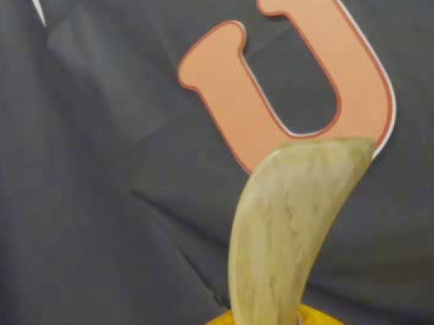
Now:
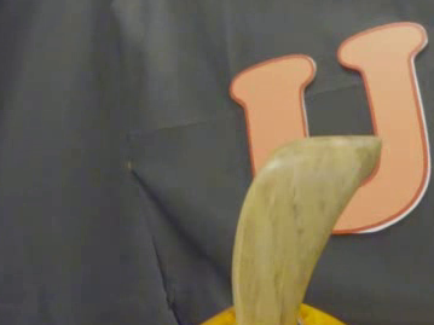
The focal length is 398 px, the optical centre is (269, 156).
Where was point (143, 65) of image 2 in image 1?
[98, 86]
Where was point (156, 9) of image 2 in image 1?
[85, 30]
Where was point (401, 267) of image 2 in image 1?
[415, 191]
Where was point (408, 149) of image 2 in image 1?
[361, 71]
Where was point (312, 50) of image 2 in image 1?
[234, 12]
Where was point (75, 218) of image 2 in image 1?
[101, 248]
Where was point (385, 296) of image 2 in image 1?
[413, 224]
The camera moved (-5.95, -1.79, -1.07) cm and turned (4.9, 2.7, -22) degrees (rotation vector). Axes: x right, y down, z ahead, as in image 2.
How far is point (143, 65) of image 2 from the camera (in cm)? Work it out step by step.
Same point in image 1: (98, 86)
Lens distortion: too large to triangulate
Depth by eye ~ 84.2 cm
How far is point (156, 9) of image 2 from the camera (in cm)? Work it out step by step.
Same point in image 1: (85, 30)
Lens distortion: too large to triangulate
Depth by eye ~ 81.8 cm
